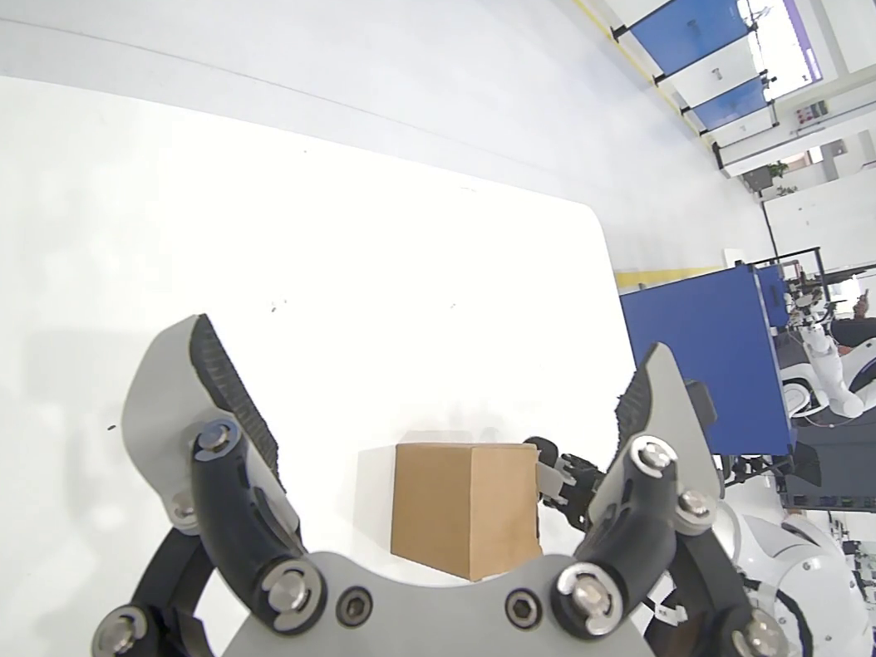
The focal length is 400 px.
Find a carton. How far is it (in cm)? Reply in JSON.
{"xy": [465, 509], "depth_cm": 25.9}
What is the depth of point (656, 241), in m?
3.354
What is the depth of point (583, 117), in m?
2.683
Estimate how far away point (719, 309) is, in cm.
133.0
